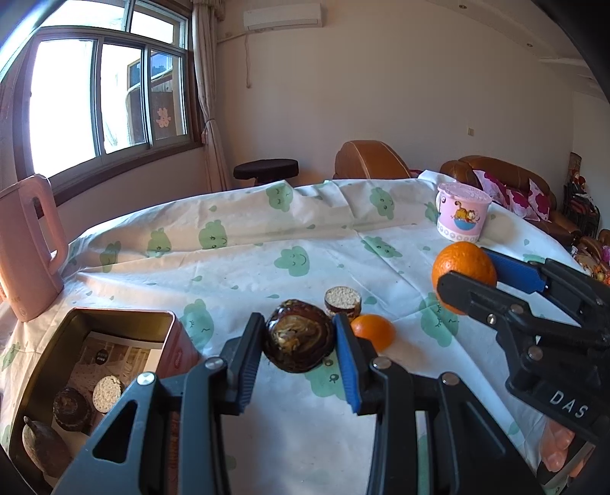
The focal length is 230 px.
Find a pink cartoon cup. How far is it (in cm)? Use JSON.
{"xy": [461, 217], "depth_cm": 30.0}
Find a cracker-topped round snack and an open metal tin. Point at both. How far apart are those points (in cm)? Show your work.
Cracker-topped round snack: pixel (343, 301), depth ≈ 19.0 cm
Open metal tin: pixel (114, 316), depth ≈ 16.0 cm
Difference across the image ≈ 20.7 cm
Depth difference = 19.0 − 16.0 = 3.0 cm
Total distance = √(difference across the image² + depth difference²) = √(20.7² + 3.0²) = 20.9 cm
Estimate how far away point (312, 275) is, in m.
0.27
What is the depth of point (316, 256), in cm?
29.8
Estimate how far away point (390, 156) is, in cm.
119.4
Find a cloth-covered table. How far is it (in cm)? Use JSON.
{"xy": [267, 236], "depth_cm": 33.8}
